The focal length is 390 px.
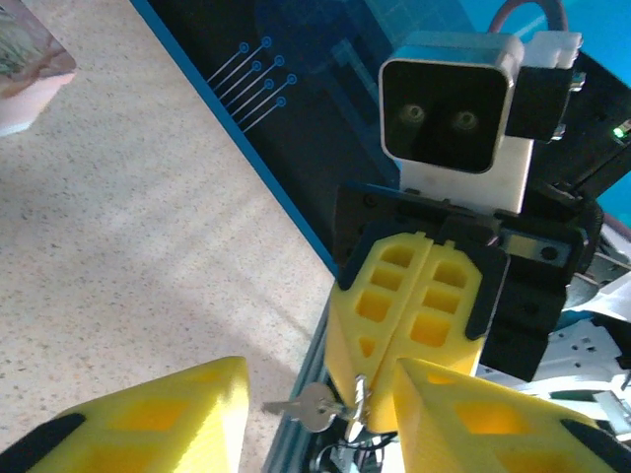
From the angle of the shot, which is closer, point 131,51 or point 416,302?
point 416,302

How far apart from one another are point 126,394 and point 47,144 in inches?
15.26

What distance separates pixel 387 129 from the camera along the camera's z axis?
14.5 cm

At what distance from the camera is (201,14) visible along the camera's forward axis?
0.670 m

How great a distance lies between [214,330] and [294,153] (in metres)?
0.404

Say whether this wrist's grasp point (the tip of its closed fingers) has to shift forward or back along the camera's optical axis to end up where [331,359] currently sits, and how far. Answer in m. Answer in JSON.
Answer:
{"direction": "forward", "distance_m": 0.033}

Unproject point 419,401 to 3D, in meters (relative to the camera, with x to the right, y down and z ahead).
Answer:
(0.020, 0.031, 0.072)

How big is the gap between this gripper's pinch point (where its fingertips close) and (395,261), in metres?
0.062

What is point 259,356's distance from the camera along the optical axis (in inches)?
18.21

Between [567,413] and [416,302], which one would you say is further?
[416,302]

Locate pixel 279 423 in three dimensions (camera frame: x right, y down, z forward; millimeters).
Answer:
(-41, 213, 434)

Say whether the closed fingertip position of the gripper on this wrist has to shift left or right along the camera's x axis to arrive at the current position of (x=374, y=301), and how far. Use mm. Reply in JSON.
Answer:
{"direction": "right", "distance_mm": 18}

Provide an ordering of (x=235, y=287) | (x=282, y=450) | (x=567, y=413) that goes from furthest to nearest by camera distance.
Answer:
(x=235, y=287) > (x=282, y=450) > (x=567, y=413)

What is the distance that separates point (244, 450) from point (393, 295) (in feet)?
1.087

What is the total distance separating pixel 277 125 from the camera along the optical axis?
2.334 feet

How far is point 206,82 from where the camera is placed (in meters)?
0.702

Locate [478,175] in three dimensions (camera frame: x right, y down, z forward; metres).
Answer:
(0.067, -0.025, 0.158)

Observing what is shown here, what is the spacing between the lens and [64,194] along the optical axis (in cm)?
35.4

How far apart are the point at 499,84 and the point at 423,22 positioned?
563mm

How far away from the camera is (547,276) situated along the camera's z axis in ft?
0.505

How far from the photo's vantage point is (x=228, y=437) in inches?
2.97

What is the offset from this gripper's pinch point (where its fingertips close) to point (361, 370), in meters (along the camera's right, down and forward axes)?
(0.012, 0.004, 0.017)

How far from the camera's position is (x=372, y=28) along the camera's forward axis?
0.611 meters

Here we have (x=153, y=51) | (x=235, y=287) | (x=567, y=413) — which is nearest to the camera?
(x=567, y=413)

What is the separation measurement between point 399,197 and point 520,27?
0.473 meters

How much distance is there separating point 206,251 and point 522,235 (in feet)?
1.277

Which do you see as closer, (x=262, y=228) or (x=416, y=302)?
(x=416, y=302)
